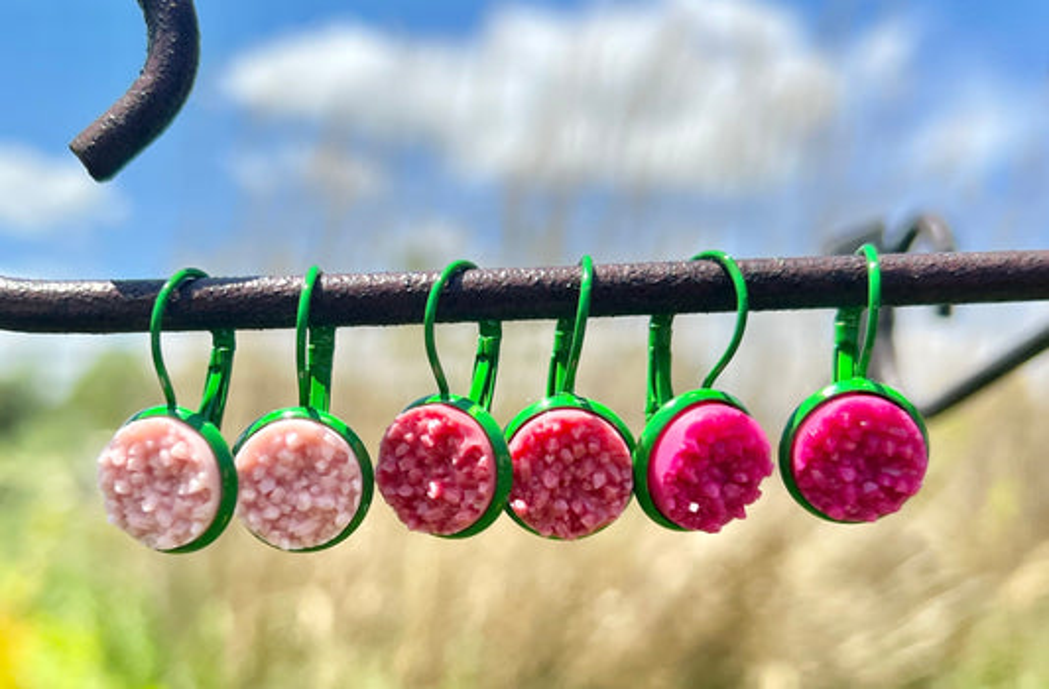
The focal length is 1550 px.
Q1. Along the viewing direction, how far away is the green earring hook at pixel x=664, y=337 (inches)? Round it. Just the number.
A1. 6

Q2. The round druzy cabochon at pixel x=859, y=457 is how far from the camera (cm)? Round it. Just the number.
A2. 14

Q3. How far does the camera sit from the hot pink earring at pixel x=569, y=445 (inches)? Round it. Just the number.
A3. 5

